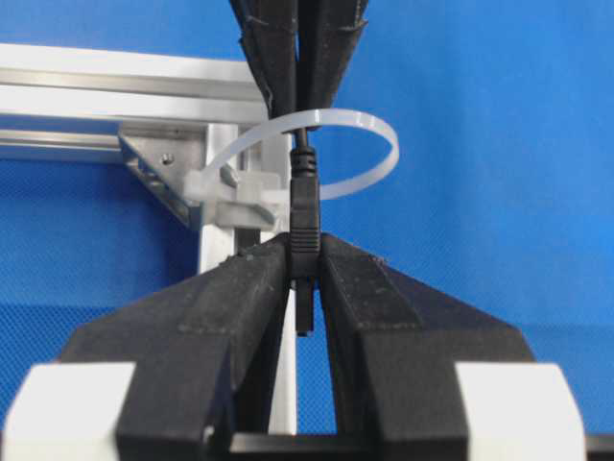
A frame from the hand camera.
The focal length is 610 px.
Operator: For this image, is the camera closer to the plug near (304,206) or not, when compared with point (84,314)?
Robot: yes
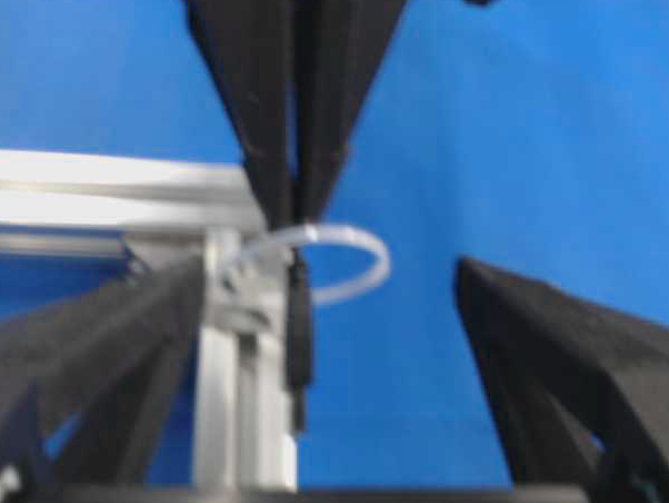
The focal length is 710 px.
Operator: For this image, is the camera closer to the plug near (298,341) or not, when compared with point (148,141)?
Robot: yes
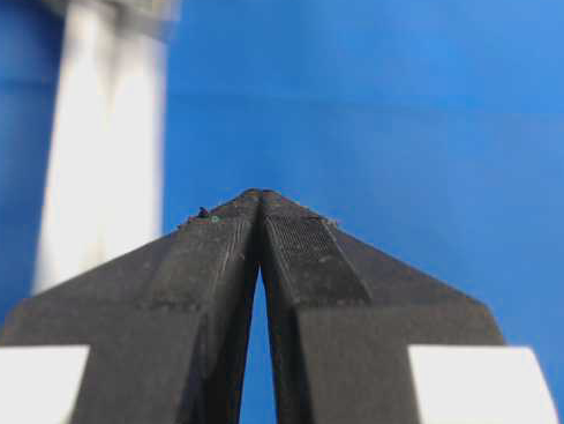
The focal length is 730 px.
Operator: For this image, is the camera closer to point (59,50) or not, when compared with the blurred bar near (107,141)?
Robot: no
